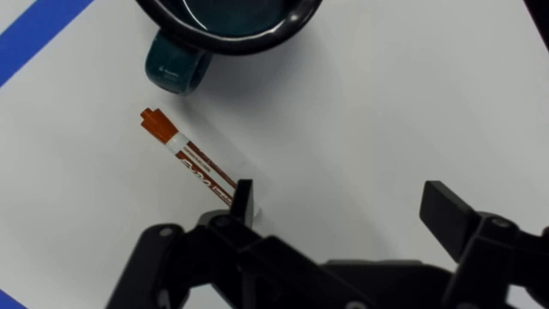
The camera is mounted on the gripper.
depth to the marker at (x=201, y=167) (cm) ... 24.8
nearest to cam (the dark green mug at (x=171, y=64)|the spot at (x=329, y=130)) ... dark green mug at (x=171, y=64)
measured depth of the spot at (x=312, y=184) (cm) ... 28.2
depth of the spot at (x=283, y=77) (cm) ... 25.5
